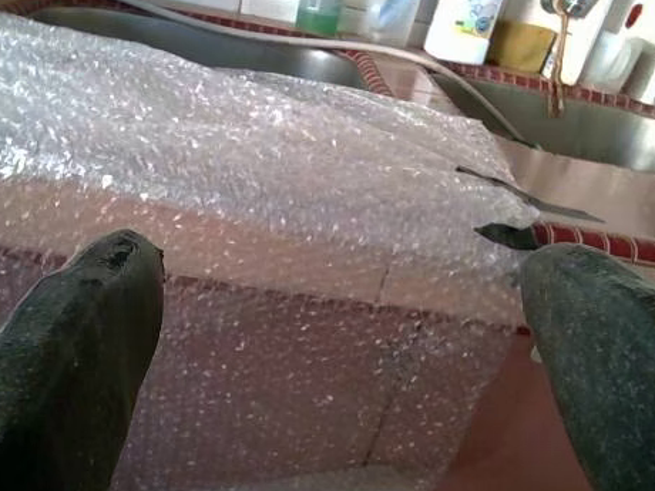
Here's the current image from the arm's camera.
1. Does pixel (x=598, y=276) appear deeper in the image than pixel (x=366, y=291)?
No.
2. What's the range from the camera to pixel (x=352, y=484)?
19.5 inches.
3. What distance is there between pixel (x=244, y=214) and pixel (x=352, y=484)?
11.4 inches.
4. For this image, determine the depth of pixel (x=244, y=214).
12.6 inches.
